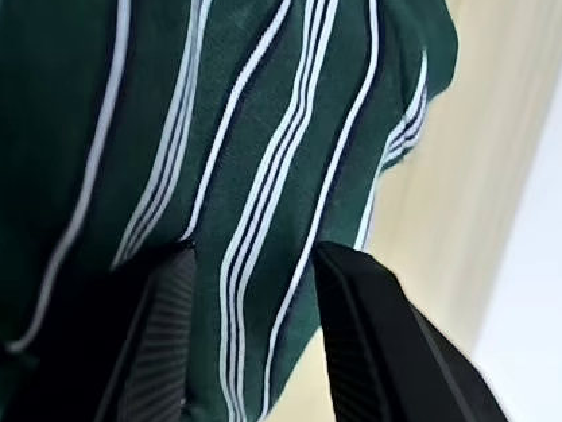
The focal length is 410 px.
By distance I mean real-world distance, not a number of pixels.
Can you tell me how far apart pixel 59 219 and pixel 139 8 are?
0.039 m

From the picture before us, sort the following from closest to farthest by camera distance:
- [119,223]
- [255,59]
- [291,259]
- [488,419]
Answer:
[488,419] → [119,223] → [255,59] → [291,259]

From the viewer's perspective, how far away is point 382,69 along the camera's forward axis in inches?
5.86

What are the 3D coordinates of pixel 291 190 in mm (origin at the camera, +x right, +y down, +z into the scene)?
(3, -6, 125)

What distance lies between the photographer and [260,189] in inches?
4.51

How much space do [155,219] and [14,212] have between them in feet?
0.090

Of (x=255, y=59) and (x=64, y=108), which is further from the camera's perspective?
(x=255, y=59)

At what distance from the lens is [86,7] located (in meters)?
0.063

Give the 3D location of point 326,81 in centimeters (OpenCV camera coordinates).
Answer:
(1.4, -4.0, 12.9)

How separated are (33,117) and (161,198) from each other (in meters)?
0.029

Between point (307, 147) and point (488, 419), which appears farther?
point (307, 147)

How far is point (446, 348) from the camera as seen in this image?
0.064 metres

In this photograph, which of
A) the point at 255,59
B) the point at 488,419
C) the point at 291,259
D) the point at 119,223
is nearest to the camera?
the point at 488,419

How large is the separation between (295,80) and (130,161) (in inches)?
2.23

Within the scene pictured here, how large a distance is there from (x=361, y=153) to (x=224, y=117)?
0.222 ft

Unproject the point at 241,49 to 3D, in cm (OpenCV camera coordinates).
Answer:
(-0.9, -3.8, 9.6)

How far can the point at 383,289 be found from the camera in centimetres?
7.4

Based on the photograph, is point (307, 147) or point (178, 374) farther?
point (307, 147)

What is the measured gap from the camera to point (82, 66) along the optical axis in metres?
0.065

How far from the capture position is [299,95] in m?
0.117

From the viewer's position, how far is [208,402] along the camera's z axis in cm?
11.9

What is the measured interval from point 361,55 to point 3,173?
0.114 meters

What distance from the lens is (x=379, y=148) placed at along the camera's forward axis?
159mm
